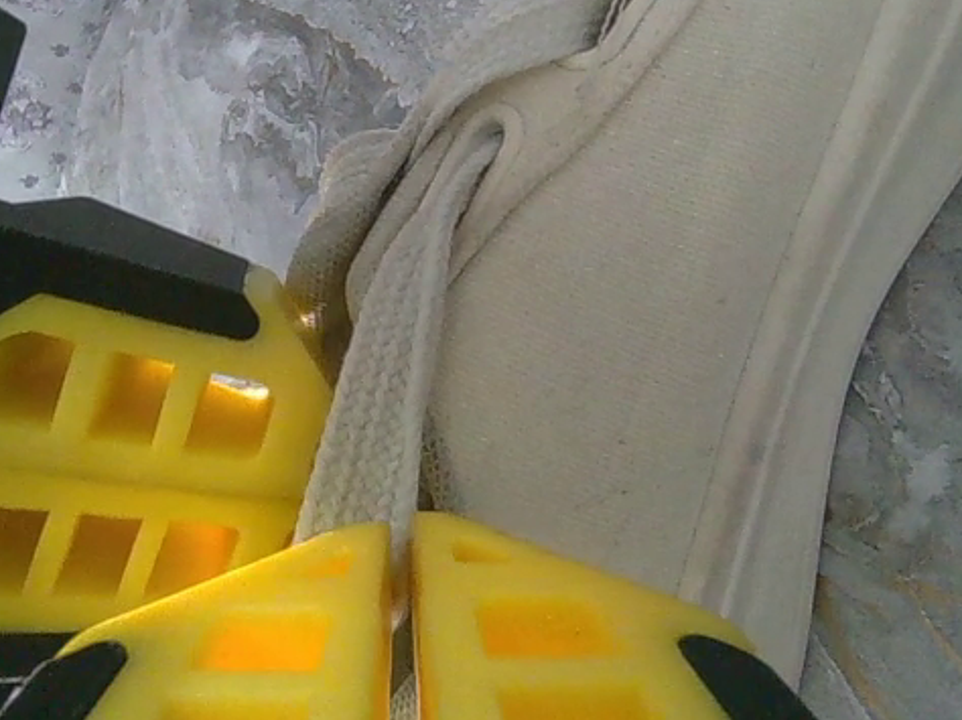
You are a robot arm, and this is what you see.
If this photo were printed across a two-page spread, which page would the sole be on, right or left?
right

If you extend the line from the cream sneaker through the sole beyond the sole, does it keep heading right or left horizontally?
right

